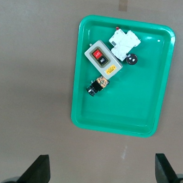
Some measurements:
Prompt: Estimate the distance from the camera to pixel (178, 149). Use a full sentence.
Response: From the lens, pixel (178, 149) is about 0.556 metres away.

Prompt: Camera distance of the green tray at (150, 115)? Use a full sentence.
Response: The picture puts the green tray at (150, 115) at a depth of 0.537 metres.

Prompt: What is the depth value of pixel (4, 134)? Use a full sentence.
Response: From where the picture was taken, pixel (4, 134) is about 0.650 metres away.

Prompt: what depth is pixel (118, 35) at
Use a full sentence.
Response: The camera is separated from pixel (118, 35) by 0.469 metres.

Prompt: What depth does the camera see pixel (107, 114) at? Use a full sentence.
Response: The depth of pixel (107, 114) is 0.566 metres.

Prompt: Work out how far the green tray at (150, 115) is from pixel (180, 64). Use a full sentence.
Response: Taking depth into account, the green tray at (150, 115) and pixel (180, 64) are 0.176 metres apart.

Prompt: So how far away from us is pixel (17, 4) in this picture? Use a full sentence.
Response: The camera is separated from pixel (17, 4) by 0.531 metres.

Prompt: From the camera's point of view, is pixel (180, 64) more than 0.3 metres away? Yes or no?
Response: yes

